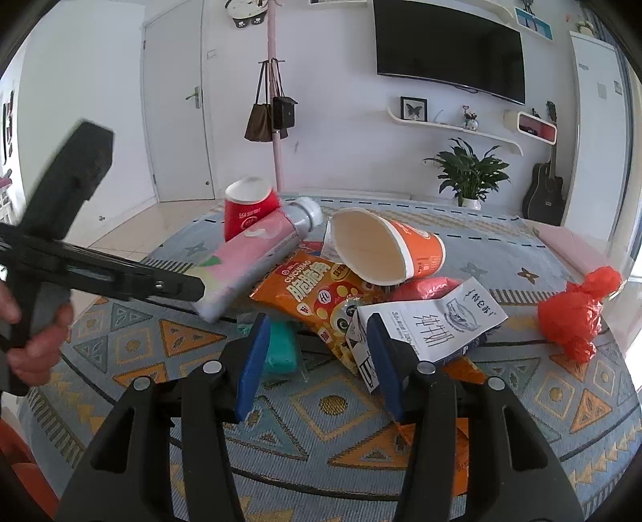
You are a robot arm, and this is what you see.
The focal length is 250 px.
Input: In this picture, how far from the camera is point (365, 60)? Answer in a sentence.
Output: It's 1.19 meters away.
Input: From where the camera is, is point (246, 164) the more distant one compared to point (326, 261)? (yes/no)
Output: Yes.
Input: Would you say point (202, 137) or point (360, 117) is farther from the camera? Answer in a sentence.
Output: I think point (202, 137).
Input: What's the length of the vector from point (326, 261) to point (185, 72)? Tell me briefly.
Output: 2.23 meters or so.
